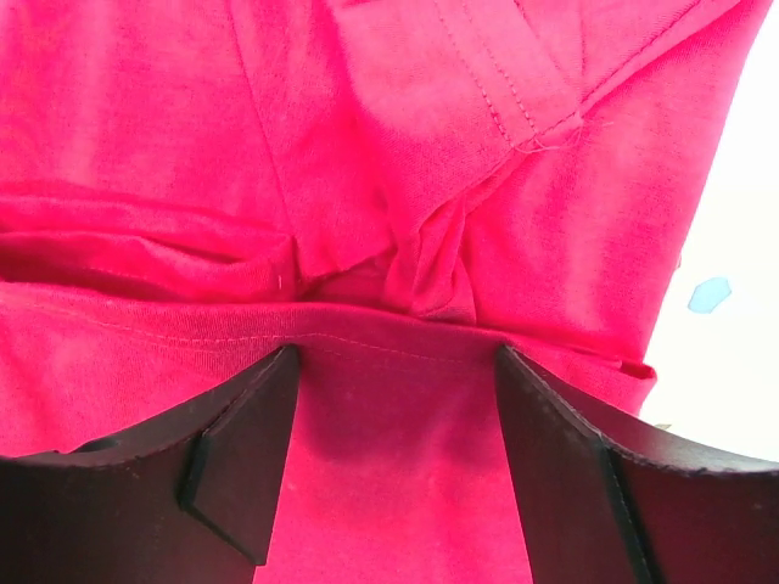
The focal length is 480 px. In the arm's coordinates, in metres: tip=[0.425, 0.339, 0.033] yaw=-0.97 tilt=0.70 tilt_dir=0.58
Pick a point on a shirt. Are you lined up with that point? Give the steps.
Shirt: at (390, 157)
Where the gripper would land if it went straight down: (394, 355)
Error right in the picture ≈ -0.001 m
Error up in the picture ≈ 0.058 m
Picture right, in the arm's axes = (cos(yaw), sin(yaw)) = (cos(-0.97), sin(-0.97)) = (0.565, -0.825)
Picture up, in the arm's axes = (-sin(yaw), cos(yaw)) = (0.825, 0.565)
Move = error right × picture right + error up × picture up = -0.001 × (0.565, -0.825) + 0.058 × (0.825, 0.565) = (0.047, 0.034) m
New position = tip + move = (0.425, 0.339) + (0.047, 0.034) = (0.472, 0.373) m
Distance to move = √(0.047² + 0.034²) = 0.058 m
Lined up (within 0.02 m)? 0.058 ≥ 0.02, so no
